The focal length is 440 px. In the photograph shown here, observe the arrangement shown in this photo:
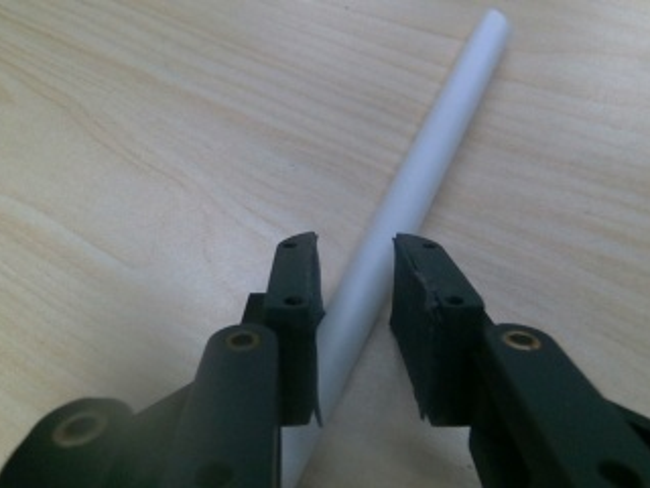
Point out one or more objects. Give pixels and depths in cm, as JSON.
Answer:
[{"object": "tube", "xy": [441, 131], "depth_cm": 13.1}]

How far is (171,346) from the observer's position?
0.370ft

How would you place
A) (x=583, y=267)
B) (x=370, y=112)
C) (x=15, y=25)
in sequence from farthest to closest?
1. (x=15, y=25)
2. (x=370, y=112)
3. (x=583, y=267)

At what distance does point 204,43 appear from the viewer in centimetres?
16.1

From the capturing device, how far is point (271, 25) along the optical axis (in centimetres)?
16.4

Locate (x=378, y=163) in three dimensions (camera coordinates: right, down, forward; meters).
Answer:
(0.016, -0.025, 0.135)

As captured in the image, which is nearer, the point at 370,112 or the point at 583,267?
the point at 583,267

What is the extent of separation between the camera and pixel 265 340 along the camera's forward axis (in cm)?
6.8

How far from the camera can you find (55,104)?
0.151 m

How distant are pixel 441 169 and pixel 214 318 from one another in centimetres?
7.6

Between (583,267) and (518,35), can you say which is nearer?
(583,267)

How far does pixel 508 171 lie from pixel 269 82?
0.084 metres

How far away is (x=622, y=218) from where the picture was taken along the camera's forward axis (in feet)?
0.409

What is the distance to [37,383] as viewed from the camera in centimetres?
10.9

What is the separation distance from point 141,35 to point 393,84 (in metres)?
0.097

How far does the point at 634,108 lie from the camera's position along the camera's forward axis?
14.1 cm

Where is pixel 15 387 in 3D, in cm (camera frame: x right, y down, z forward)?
(-7.8, 3.6, 10.9)

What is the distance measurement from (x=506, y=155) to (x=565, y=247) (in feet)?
0.107
